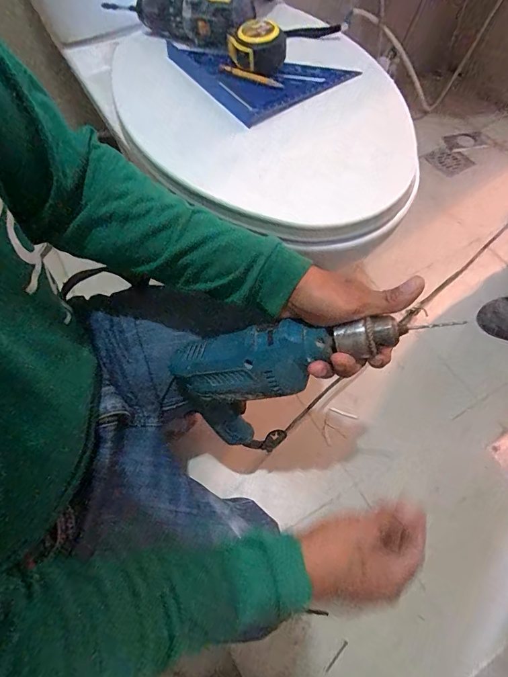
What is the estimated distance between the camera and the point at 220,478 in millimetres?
657

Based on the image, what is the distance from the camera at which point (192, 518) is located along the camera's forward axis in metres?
0.448

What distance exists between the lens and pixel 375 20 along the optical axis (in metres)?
0.859

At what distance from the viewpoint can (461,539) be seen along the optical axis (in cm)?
61.5

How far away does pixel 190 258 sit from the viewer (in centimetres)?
35.7

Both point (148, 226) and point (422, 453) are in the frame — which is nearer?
point (148, 226)

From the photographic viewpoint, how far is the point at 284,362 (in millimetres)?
368

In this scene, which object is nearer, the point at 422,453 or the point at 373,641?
the point at 373,641

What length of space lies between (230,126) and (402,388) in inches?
21.85

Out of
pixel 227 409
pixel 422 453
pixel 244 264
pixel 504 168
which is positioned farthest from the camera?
pixel 504 168

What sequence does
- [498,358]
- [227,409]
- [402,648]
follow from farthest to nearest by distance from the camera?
[498,358] → [402,648] → [227,409]

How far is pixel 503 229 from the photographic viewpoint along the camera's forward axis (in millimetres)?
868

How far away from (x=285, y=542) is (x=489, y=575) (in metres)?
0.463

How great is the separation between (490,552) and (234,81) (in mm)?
784

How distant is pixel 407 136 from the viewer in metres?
0.440

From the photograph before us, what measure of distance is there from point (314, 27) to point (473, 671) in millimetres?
920

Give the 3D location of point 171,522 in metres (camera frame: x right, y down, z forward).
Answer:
(-0.093, 0.208, 0.429)

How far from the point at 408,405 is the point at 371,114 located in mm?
504

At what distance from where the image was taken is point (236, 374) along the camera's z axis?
0.387 metres

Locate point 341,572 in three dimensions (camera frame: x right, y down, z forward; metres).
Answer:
(0.077, 0.205, 0.332)

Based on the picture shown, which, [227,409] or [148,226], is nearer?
[148,226]

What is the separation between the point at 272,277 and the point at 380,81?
323 millimetres

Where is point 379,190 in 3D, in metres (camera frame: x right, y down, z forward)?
(0.131, -0.155, 0.398)
